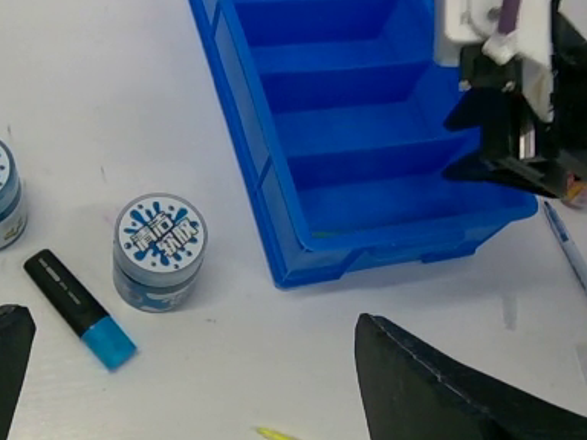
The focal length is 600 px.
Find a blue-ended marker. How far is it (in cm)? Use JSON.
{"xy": [69, 297], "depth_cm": 43.5}
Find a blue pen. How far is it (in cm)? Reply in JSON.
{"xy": [578, 266], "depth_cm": 53.5}
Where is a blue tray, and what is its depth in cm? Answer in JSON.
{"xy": [311, 2], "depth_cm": 55.0}
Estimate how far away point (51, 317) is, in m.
0.44
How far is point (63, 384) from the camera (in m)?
0.42
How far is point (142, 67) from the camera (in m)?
0.56
